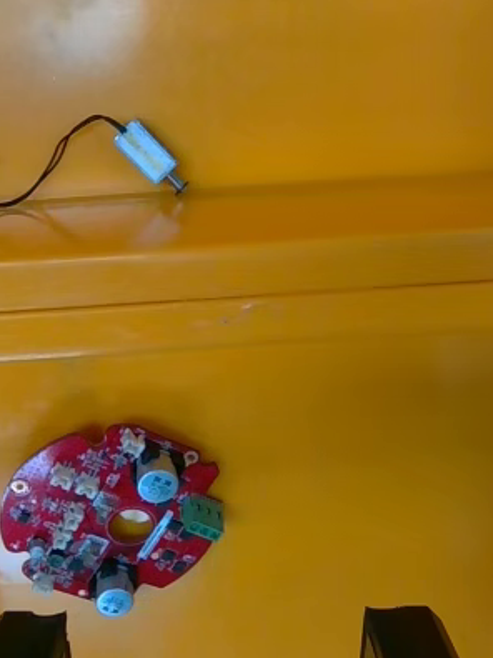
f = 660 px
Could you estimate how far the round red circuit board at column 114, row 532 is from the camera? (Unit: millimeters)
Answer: The camera depth at the round red circuit board at column 114, row 532 is 278 millimeters.
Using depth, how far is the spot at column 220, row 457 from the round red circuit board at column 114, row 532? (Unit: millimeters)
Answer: The Euclidean distance from the spot at column 220, row 457 to the round red circuit board at column 114, row 532 measures 56 millimeters.
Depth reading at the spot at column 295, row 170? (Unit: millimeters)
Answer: The z-distance from the camera to the spot at column 295, row 170 is 236 millimeters.
